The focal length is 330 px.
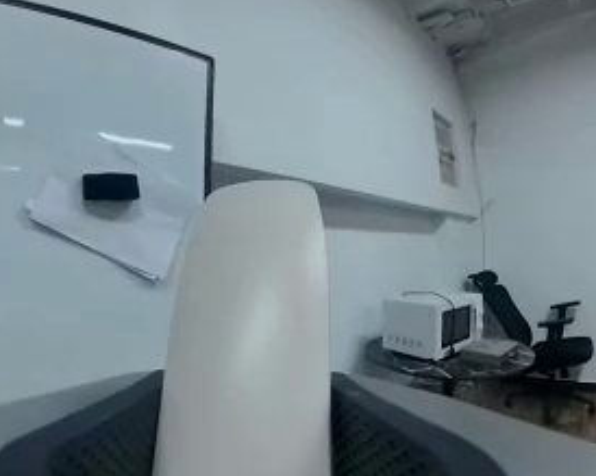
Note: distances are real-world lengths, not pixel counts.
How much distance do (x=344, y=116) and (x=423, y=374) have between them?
115.0 centimetres

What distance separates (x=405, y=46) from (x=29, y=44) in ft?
7.544

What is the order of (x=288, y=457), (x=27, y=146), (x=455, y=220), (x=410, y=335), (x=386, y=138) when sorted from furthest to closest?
(x=455, y=220), (x=386, y=138), (x=410, y=335), (x=27, y=146), (x=288, y=457)

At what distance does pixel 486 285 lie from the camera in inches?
101.23

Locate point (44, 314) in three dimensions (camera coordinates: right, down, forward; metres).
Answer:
(-0.457, 0.146, 0.490)

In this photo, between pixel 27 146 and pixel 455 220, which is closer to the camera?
pixel 27 146

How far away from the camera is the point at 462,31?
2.482 meters

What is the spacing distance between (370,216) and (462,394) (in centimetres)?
128.3

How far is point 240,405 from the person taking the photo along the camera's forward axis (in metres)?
0.081

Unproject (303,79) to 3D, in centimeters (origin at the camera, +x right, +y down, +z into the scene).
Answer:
(3.4, -66.0, 128.9)

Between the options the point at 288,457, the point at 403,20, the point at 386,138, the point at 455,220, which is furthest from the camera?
the point at 455,220

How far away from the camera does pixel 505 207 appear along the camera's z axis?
8.675ft

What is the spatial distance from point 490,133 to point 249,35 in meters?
2.522

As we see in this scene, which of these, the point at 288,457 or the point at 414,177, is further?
the point at 414,177

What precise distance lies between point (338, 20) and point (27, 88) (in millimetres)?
1556

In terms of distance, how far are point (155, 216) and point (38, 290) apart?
281mm

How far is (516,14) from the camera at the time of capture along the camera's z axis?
2245mm

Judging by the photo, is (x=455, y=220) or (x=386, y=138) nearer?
(x=386, y=138)

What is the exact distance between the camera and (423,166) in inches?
79.60

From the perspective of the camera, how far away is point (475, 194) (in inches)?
107.99

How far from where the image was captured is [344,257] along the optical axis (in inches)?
64.29

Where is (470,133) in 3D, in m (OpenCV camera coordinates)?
(1.613, -0.941, 2.836)

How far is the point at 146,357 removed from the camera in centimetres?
63.1
